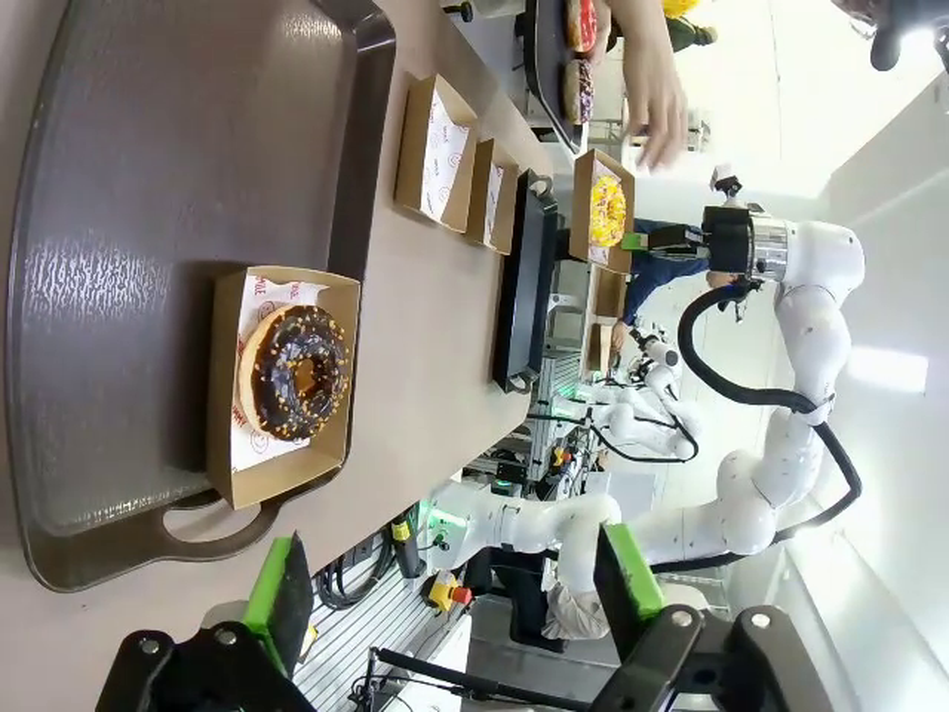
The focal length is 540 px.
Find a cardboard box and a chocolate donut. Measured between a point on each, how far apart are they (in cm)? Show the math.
Cardboard box: pixel (485, 155), depth ≈ 65.4 cm
Chocolate donut: pixel (294, 362), depth ≈ 32.7 cm
Offset across the image ≈ 29.6 cm
Depth offset = 65.4 - 32.7 = 32.7 cm
Distance = sqrt(offset across the image^2 + depth offset^2) = sqrt(29.6^2 + 32.7^2) = 44.1 cm
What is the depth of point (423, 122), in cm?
47.9
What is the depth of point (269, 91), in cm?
30.7
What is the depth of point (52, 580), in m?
0.18
